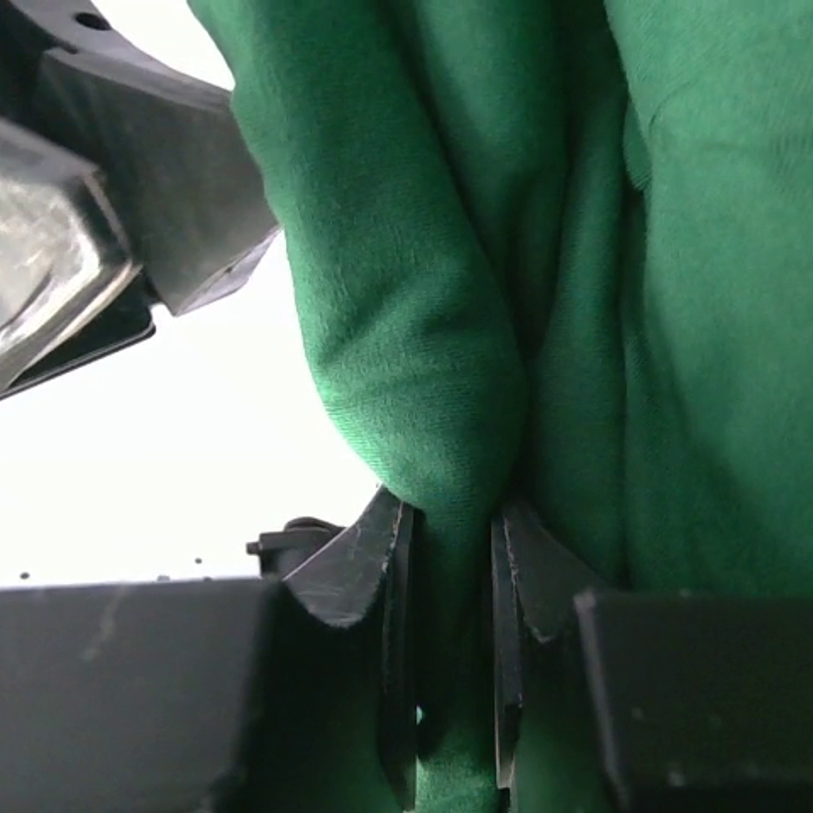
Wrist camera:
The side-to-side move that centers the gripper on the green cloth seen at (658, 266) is 34 mm right.
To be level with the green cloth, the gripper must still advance 9 mm.
